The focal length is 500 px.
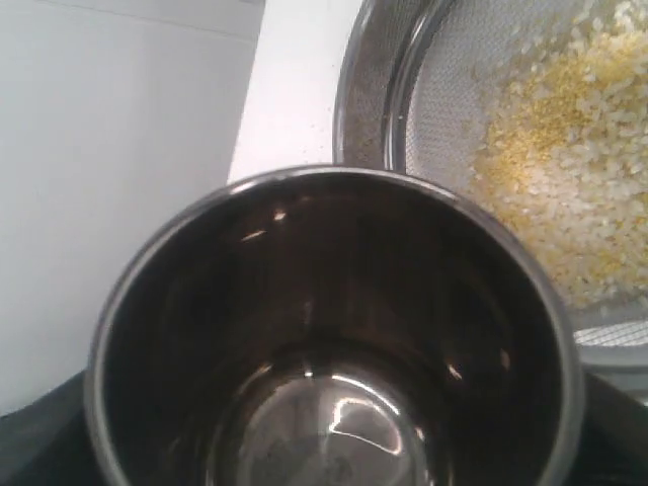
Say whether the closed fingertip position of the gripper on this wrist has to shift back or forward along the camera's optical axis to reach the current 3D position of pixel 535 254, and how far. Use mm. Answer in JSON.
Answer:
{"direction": "forward", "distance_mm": 100}

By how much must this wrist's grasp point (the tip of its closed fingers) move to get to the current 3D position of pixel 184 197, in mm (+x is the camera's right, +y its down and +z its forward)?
(-269, -75, 845)

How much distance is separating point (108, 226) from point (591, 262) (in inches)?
33.11

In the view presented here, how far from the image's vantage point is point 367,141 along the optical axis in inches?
11.14

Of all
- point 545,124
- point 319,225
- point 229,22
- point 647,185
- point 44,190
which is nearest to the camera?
point 319,225

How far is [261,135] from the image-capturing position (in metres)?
0.43

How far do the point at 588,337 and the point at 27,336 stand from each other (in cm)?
93.3

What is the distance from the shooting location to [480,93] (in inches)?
10.23

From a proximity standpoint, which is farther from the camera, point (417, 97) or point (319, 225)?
point (417, 97)

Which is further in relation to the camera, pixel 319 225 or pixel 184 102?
pixel 184 102

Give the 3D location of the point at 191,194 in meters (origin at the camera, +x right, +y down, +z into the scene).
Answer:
(-0.255, -0.050, 0.972)

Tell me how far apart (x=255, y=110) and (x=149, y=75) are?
473 millimetres

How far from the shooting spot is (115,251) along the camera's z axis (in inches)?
36.22

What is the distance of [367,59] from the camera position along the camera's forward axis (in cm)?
26.8

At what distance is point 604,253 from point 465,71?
0.12 meters

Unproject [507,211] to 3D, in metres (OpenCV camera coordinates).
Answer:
(0.085, -0.004, 0.229)

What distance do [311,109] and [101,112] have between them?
1.805 ft

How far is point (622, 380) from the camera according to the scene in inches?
7.15

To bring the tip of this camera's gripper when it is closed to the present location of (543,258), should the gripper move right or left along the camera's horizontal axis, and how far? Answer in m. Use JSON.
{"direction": "right", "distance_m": 0.094}

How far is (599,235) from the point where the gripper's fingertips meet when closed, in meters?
0.14

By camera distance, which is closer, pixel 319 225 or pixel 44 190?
pixel 319 225

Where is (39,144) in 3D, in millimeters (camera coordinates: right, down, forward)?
(-424, -114, 755)

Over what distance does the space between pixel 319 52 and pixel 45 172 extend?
59.5 cm

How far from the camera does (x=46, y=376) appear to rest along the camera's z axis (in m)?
0.95

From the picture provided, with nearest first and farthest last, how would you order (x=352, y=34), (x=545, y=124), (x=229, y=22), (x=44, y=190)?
(x=545, y=124)
(x=352, y=34)
(x=44, y=190)
(x=229, y=22)

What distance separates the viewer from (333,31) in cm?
35.3

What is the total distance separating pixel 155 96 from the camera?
84.3 centimetres
